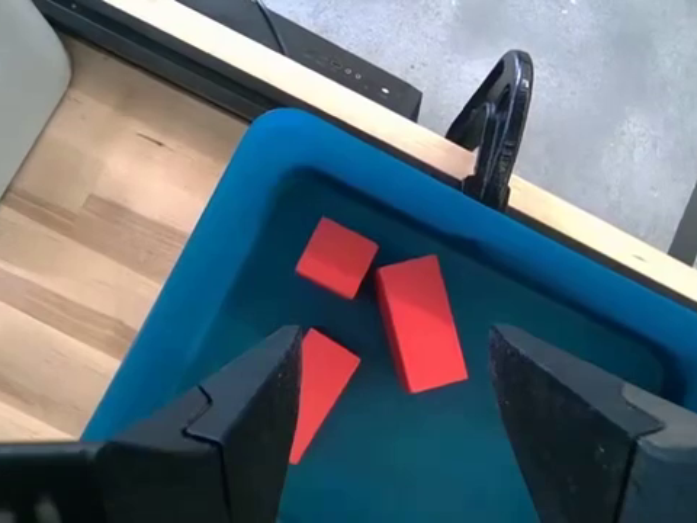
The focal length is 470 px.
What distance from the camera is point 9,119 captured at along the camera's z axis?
0.748 feet

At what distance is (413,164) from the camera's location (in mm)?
248

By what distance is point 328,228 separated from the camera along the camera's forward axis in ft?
0.75

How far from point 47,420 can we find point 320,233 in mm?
171

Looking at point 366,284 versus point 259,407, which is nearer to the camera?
point 259,407

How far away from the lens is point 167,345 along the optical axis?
21.4cm

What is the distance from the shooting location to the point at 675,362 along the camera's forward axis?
0.25 m

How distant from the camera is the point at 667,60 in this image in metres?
1.18

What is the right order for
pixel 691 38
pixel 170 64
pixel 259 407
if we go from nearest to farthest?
pixel 259 407 < pixel 170 64 < pixel 691 38

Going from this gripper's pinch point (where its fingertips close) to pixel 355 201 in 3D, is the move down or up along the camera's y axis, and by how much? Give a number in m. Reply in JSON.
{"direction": "up", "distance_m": 0.051}

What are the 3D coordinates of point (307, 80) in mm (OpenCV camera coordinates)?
(-23, -100, 260)

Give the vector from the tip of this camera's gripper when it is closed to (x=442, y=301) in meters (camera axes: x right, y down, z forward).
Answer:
(0.032, 0.000, 0.115)

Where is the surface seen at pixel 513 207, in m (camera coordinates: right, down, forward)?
(0.089, -0.029, 0.253)

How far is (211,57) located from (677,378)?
11.86 inches

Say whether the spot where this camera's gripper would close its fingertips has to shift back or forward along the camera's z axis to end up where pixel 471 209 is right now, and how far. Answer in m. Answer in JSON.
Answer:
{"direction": "forward", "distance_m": 0.092}

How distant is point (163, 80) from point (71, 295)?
126 millimetres

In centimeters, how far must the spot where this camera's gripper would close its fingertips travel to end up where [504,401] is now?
2.6

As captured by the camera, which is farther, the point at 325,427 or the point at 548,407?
the point at 325,427

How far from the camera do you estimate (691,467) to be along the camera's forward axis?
0.05 metres

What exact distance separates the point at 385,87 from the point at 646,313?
0.50 metres

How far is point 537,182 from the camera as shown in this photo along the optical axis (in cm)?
112.1

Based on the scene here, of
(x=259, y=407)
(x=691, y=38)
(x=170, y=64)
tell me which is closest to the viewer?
(x=259, y=407)

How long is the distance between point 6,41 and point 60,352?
149 mm

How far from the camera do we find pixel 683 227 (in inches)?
44.67

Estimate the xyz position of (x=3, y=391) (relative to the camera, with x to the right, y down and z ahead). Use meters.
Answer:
(-0.177, 0.067, 0.242)

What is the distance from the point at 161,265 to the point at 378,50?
40.25 inches

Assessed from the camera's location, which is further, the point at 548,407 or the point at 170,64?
the point at 170,64
